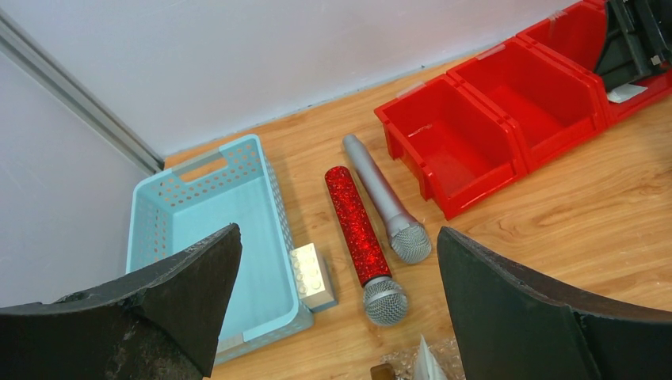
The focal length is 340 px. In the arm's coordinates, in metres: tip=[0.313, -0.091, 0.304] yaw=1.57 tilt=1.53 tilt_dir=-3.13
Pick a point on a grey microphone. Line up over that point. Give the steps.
Grey microphone: pixel (406, 233)
Spot straight below the gripper: (401, 348)
Error right in the picture ≈ 0.018 m
Error up in the picture ≈ 0.130 m
Picture right, in the arm's axes = (cos(yaw), sin(yaw)) = (cos(1.57), sin(1.57)) = (0.001, 1.000)
Picture up, in the arm's axes = (-sin(yaw), cos(yaw)) = (-1.000, 0.001)
Move = error right × picture right + error up × picture up = 0.018 × (0.001, 1.000) + 0.130 × (-1.000, 0.001) = (-0.130, 0.018) m
Target = tip + move = (0.313, -0.091) + (-0.130, 0.018) = (0.183, -0.073) m
Distance to move = √((-0.130)² + 0.018²) = 0.131 m
Lined up to begin with (within 0.02 m)? 0.131 ≥ 0.02, so no
